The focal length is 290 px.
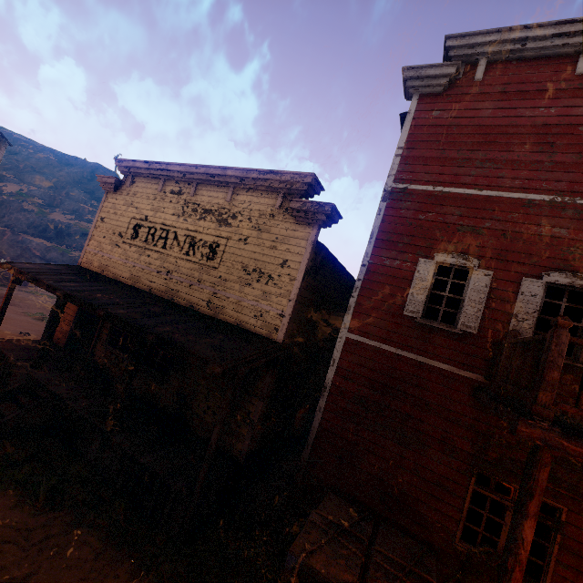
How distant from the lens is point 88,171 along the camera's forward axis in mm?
56688

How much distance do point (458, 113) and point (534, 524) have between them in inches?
320

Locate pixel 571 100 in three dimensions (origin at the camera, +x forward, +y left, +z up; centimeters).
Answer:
(626, -602, 410)

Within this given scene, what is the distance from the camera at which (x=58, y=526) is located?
543 cm

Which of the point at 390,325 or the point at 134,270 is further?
the point at 134,270

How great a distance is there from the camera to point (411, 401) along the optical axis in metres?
6.39

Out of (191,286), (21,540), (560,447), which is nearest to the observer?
(560,447)

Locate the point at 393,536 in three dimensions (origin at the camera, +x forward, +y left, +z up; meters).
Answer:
(5.37, -1.89, -4.50)

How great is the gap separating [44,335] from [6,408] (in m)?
2.27

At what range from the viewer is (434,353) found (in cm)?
637

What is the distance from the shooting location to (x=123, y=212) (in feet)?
38.4

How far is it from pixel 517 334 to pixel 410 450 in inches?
128

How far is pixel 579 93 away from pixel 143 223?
505 inches

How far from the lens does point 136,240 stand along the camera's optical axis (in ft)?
36.2

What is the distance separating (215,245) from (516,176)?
8.05m

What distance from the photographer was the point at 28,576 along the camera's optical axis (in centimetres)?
454

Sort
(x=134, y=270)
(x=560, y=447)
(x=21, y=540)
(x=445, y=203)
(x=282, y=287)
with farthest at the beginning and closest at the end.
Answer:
(x=134, y=270), (x=282, y=287), (x=445, y=203), (x=21, y=540), (x=560, y=447)

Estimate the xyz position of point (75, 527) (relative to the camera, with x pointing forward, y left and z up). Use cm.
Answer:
(553, 411, -449)

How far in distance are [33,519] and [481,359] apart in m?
9.19

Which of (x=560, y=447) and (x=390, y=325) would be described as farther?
(x=390, y=325)

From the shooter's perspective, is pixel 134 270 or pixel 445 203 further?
pixel 134 270

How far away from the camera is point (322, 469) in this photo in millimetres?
6852

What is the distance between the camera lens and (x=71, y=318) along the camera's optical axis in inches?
462
